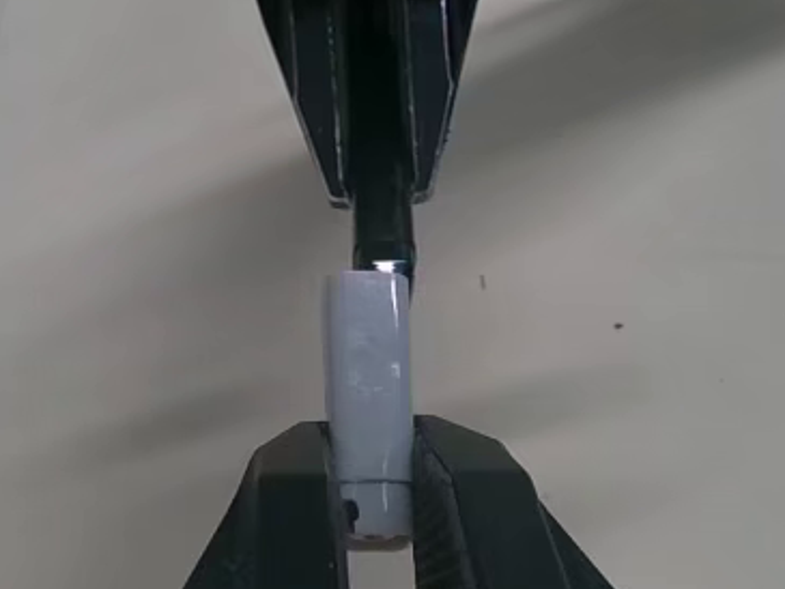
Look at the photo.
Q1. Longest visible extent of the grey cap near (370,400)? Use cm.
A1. Approximately 3.2cm

